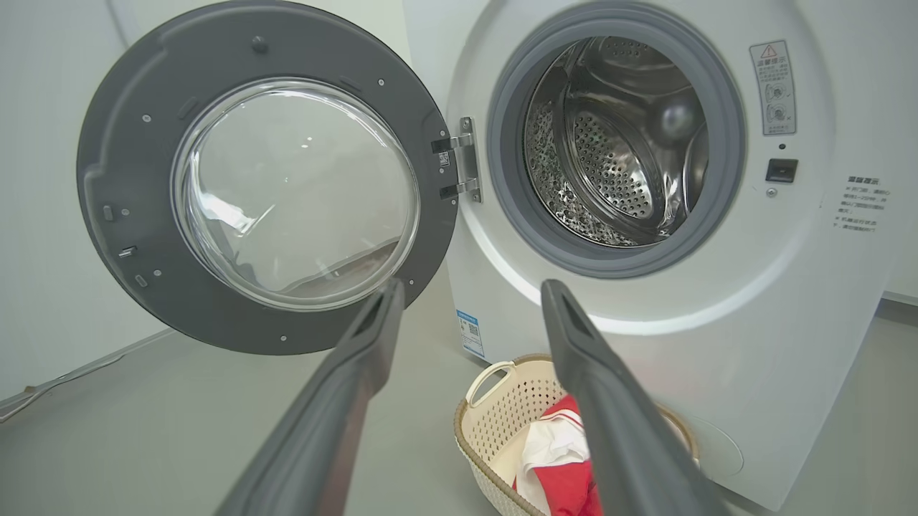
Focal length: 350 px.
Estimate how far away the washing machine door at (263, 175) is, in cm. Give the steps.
Real span ≈ 41.2 cm
Edge pixels: (105, 262), (424, 89)
Apparent span = √((424 - 105)² + (262 - 89)²) = 363 px
Depth = focal length × real span / apparent span = 350 × 41.2 / 363 = 39.7 cm
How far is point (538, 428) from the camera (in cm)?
53.4
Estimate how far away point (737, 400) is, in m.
0.40
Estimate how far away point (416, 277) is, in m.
0.54
